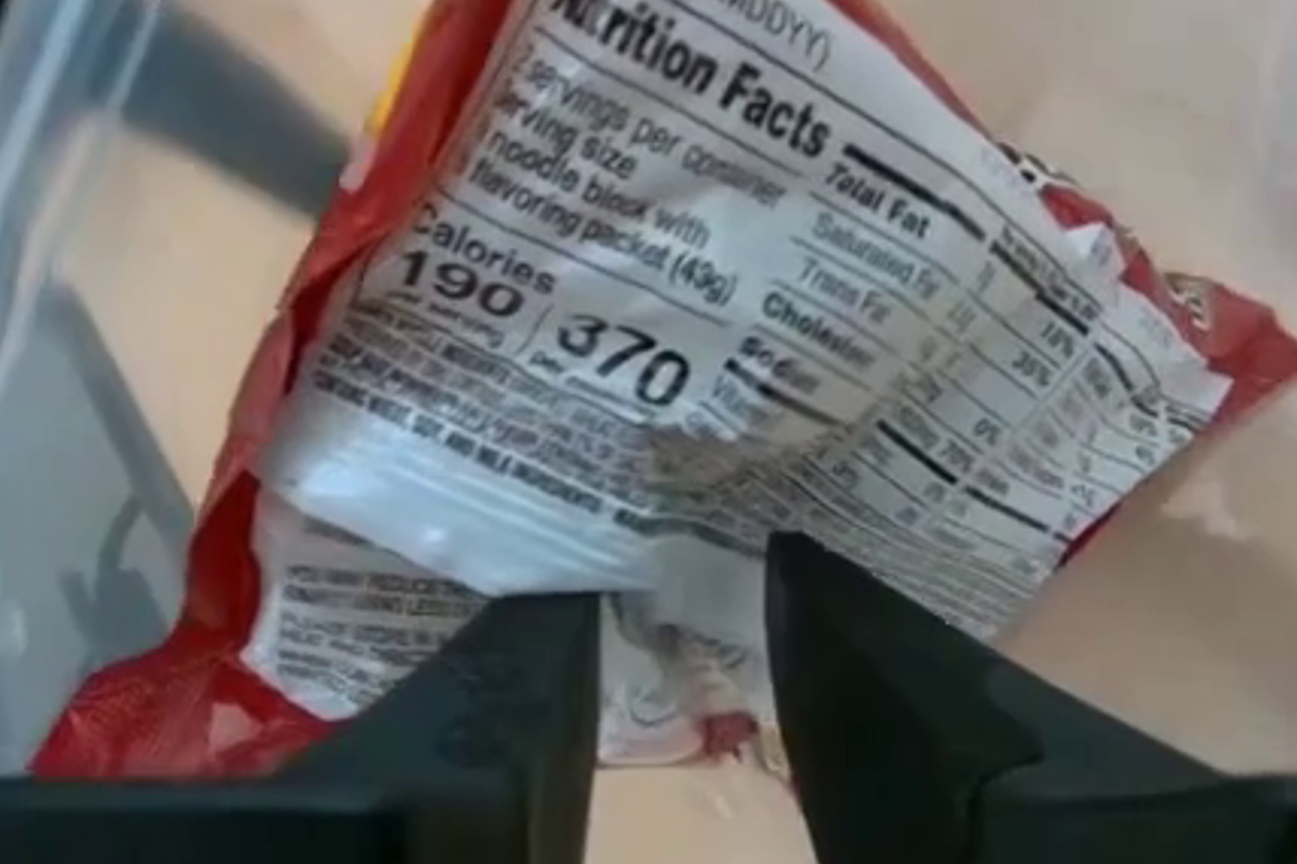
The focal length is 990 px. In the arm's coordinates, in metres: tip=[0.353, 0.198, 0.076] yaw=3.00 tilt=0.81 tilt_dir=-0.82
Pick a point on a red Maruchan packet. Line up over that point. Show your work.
Red Maruchan packet: at (704, 307)
Spot straight below the gripper: (695, 565)
Error right in the picture ≈ 0.016 m
Error up in the picture ≈ 0.023 m
Picture right, in the arm's axes = (cos(yaw), sin(yaw)) = (cos(3.00), sin(3.00)) = (-0.990, 0.141)
Picture up, in the arm's axes = (-sin(yaw), cos(yaw)) = (-0.141, -0.990)
Move = error right × picture right + error up × picture up = 0.016 × (-0.990, 0.141) + 0.023 × (-0.141, -0.990) = (-0.019, -0.021) m
Goal = tip + move = (0.353, 0.198) + (-0.019, -0.021) = (0.334, 0.177) m
Distance to move = √((-0.019)² + (-0.021)²) = 0.028 m
Lined up already (within 0.02 m)? 0.028 ≥ 0.02, so no
